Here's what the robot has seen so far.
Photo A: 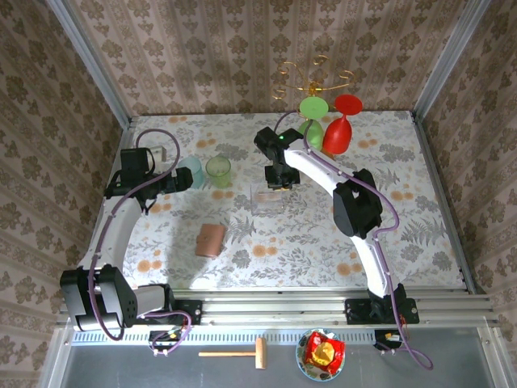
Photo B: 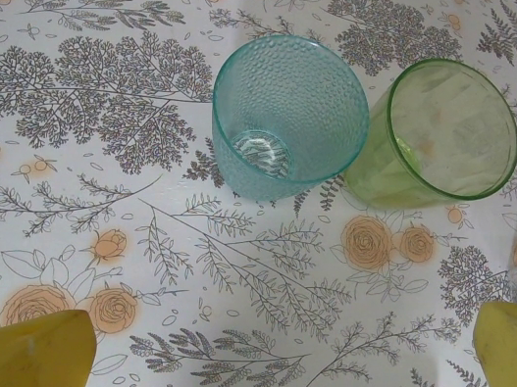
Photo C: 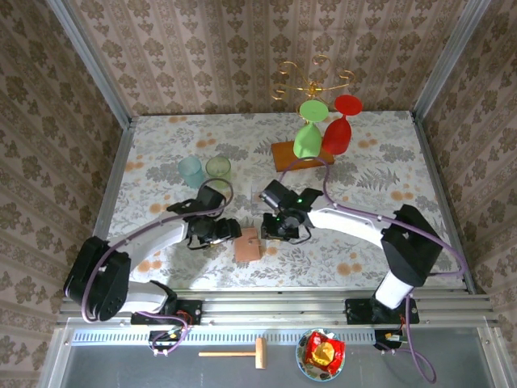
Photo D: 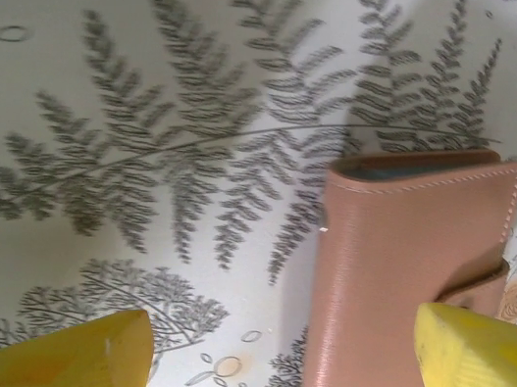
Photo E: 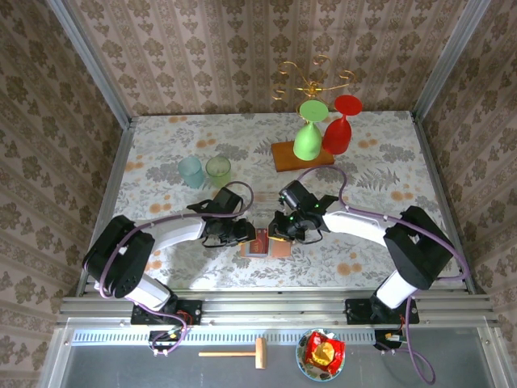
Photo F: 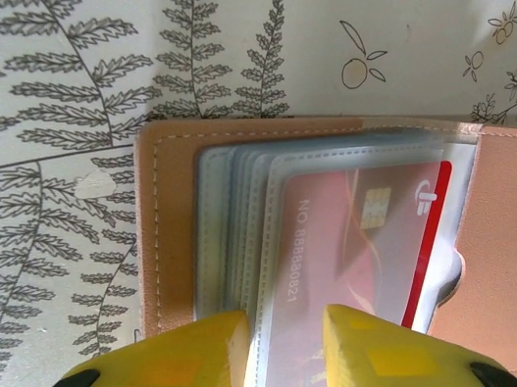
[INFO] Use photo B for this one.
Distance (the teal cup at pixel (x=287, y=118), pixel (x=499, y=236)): 20 centimetres
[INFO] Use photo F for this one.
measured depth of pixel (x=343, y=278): 10 centimetres
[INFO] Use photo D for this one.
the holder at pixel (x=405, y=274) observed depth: 12 centimetres
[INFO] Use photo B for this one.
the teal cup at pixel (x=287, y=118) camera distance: 25 centimetres
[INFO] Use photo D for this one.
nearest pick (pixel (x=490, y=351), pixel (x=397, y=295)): Pixel (x=490, y=351)
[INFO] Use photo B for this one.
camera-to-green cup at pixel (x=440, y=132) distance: 25 centimetres
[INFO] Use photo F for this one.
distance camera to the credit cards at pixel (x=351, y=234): 9 centimetres
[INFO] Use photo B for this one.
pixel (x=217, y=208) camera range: 26 centimetres
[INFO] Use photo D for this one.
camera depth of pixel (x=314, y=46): 10 centimetres
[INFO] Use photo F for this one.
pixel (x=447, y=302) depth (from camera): 13 centimetres
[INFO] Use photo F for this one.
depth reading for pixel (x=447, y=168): 11 centimetres
